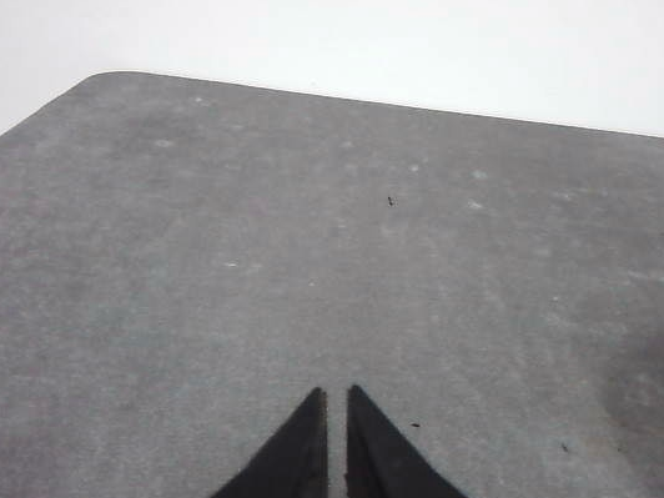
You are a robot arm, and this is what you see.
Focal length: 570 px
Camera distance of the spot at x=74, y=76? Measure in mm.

Around 703 mm.

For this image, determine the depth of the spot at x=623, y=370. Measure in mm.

The camera is 328 mm from the spot at x=623, y=370.

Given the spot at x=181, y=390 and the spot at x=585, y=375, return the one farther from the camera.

The spot at x=585, y=375, it's more distant.

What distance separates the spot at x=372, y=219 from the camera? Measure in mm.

454 mm, roughly.

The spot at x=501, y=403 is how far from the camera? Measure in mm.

It's about 294 mm away.

